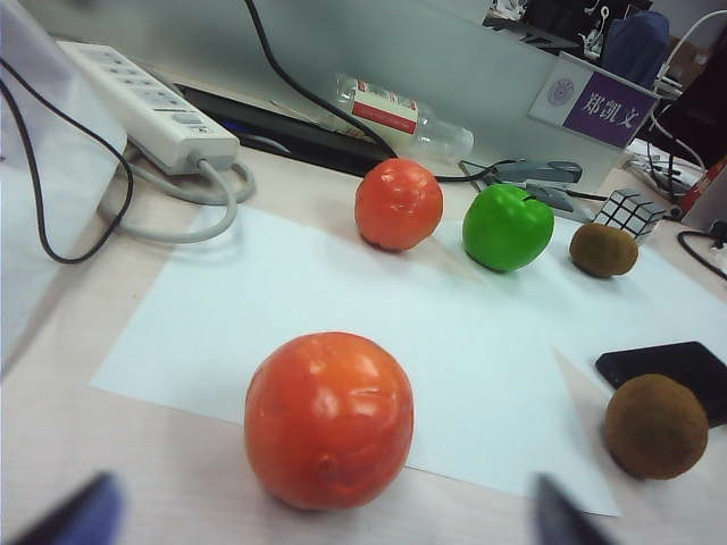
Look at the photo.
how far do the fingers have to go forward to get to the power strip at <148, 105> Approximately 35.2cm.
Estimate the left/right move needed to align the gripper with the power strip at <148, 105>. Close to 17.0cm to the left.
